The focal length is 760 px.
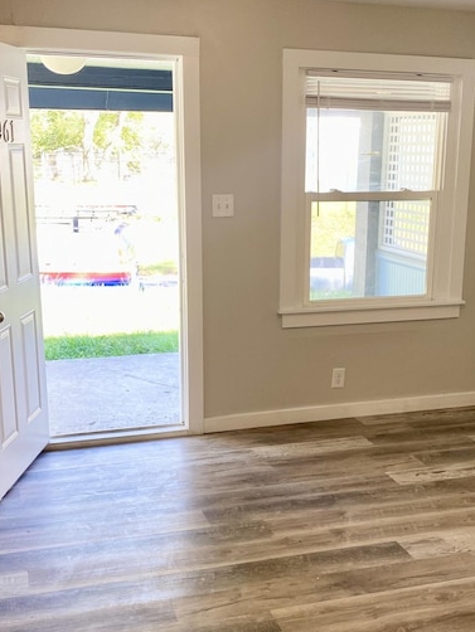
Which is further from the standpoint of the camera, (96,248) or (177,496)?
(96,248)

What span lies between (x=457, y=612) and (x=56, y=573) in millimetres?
1490

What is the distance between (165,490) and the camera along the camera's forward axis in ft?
11.9

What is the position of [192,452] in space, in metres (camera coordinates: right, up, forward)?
(-0.24, -0.74, 4.09)

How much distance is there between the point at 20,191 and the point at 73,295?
452cm

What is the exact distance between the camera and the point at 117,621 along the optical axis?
256cm

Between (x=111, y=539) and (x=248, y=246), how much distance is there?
184 cm

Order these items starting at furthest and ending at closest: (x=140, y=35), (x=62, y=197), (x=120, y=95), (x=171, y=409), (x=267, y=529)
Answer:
(x=62, y=197)
(x=120, y=95)
(x=171, y=409)
(x=140, y=35)
(x=267, y=529)

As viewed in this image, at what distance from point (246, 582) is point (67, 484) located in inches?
50.1

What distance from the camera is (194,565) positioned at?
2.91 m

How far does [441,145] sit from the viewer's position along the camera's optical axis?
4573 millimetres

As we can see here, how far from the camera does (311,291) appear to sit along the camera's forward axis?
14.9ft

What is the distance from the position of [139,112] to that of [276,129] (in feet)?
12.7

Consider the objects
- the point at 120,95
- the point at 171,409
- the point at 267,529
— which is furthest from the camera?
the point at 120,95

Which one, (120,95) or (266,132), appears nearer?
(266,132)

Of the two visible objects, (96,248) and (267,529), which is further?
(96,248)

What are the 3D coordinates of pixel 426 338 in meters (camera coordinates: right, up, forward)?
(1.18, -0.14, 4.72)

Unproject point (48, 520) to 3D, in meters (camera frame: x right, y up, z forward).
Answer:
(-0.82, -0.89, 3.33)

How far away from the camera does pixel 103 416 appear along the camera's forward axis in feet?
16.0

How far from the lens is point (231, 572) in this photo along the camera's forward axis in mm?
2859

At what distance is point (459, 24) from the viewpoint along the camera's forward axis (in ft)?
14.6

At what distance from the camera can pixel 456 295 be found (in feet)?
15.5

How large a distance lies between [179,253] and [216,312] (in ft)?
1.25
